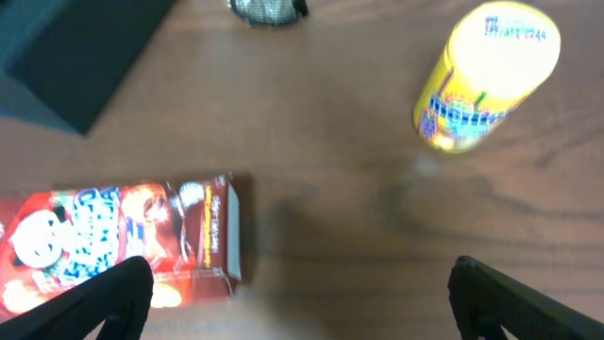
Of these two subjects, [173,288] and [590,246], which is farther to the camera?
[590,246]

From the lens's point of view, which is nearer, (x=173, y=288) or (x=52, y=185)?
(x=173, y=288)

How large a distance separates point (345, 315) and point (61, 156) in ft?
0.81

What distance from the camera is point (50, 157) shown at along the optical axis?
0.795ft

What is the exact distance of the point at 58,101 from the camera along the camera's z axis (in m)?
0.20

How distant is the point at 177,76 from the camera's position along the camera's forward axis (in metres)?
0.28

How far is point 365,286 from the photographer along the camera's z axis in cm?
19.7

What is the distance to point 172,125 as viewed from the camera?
0.833 feet

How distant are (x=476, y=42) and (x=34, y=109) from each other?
0.28 m

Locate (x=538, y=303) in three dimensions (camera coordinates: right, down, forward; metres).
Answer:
(0.052, 0.029, 0.066)

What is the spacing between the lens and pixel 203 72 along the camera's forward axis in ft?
0.92

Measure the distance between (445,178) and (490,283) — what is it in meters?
0.16

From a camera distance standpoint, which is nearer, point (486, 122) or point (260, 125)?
point (486, 122)

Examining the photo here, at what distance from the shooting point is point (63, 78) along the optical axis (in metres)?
0.21

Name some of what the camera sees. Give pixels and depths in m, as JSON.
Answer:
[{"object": "yellow tub", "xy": [486, 76], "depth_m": 0.167}, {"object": "dark teal container", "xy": [65, 57], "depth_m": 0.214}, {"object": "wooden table", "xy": [321, 161], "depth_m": 0.236}]

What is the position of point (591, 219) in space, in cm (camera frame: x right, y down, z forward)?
(20.5, 3.6, 21.3)

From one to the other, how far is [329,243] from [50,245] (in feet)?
0.54

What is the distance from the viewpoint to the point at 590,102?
0.840ft
